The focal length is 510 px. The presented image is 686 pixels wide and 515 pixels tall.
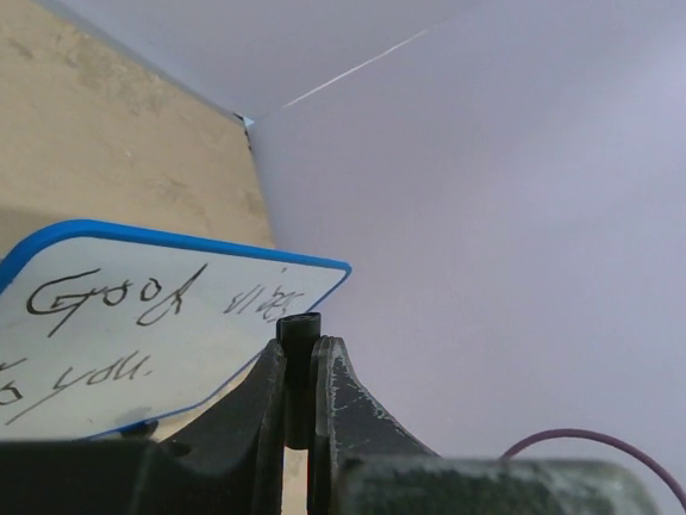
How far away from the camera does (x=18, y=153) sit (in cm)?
43.3

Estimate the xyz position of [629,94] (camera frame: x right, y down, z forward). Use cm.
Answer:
(38.4, -21.8, 68.7)

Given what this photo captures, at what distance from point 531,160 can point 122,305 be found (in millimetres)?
629

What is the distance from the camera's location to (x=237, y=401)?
9.8 centimetres

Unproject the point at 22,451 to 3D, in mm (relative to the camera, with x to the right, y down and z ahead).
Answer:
(-21, 13, 33)

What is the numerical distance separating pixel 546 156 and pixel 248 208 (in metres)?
0.438

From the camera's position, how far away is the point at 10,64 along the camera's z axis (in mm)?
458

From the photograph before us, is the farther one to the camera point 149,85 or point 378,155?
point 378,155

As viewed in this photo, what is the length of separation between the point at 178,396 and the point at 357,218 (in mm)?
467

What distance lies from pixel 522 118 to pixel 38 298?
0.693 meters

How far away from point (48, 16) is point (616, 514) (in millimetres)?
650

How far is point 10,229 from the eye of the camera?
0.399 meters

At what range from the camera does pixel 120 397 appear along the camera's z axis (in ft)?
1.135

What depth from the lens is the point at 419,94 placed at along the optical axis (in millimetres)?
807

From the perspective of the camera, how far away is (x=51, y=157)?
46.4 centimetres

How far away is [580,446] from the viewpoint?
0.658 m

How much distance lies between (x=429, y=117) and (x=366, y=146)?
0.359 ft

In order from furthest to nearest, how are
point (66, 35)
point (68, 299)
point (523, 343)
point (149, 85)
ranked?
point (523, 343) > point (149, 85) > point (66, 35) > point (68, 299)

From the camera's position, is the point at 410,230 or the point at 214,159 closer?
the point at 214,159

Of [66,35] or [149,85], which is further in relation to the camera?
[149,85]

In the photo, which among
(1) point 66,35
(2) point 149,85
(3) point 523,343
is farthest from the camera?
(3) point 523,343

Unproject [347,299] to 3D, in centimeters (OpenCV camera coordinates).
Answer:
(0.7, 6.7, 81.4)

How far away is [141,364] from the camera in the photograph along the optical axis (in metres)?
0.322
